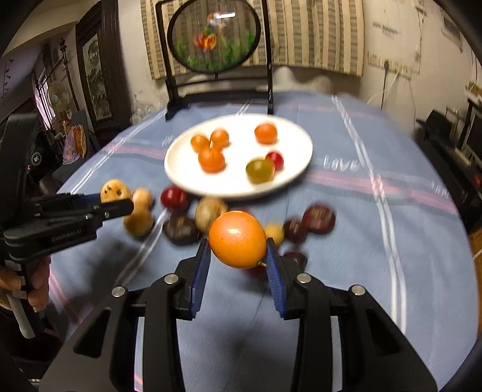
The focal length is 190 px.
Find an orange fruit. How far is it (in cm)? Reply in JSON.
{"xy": [237, 239], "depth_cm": 10.4}
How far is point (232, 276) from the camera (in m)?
0.177
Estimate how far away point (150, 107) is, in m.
1.360
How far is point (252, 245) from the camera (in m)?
0.104
